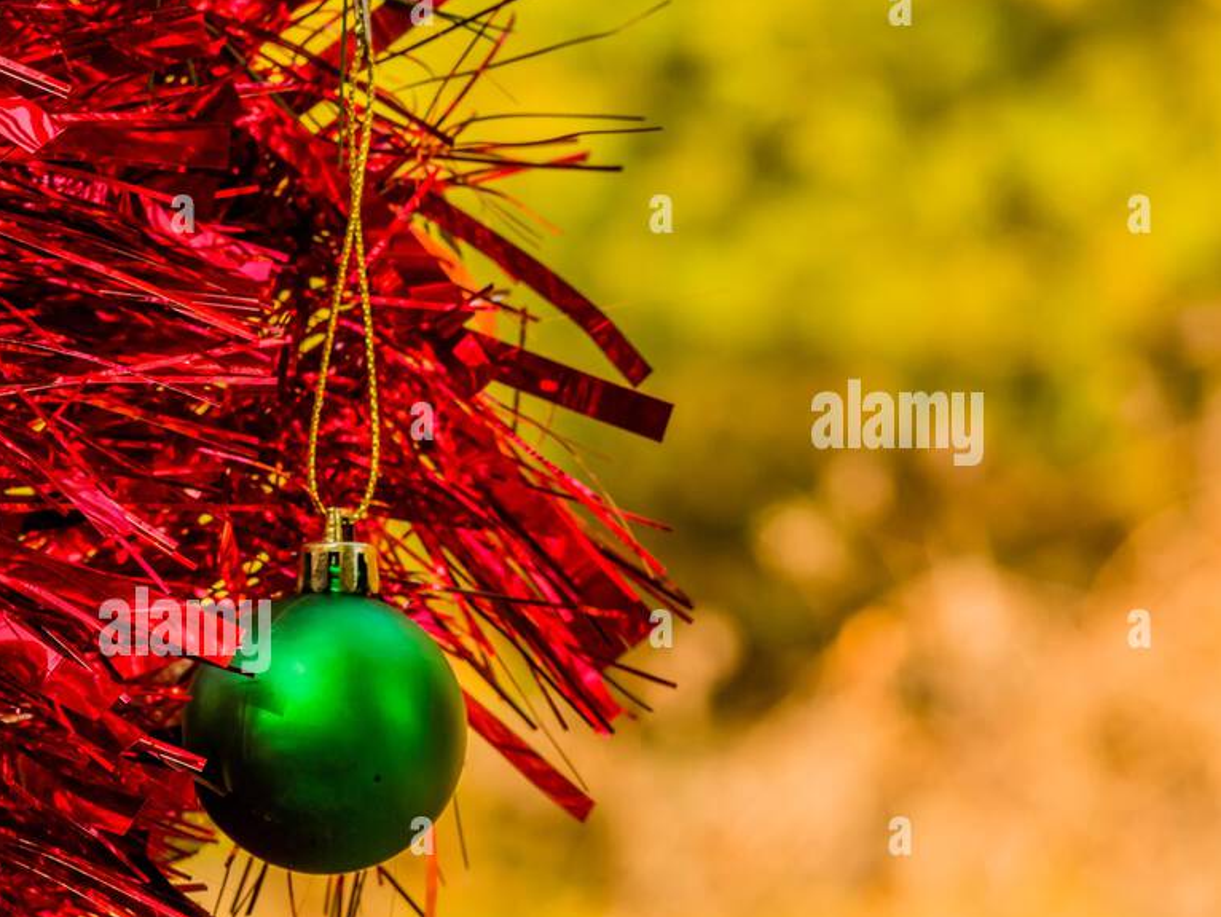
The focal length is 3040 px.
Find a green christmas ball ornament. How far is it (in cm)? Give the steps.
Pixel: (330, 723)
Edges: (306, 873), (348, 520)
Apparent span = √((348 - 306)² + (873 - 520)²) = 355 px
Actual span ≈ 5.4 cm
Depth = focal length · actual span / apparent span = 3040 · 5.4 / 355 = 46.2 cm
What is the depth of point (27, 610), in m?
0.466
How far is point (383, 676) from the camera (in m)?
0.460
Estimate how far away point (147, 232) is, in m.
0.473
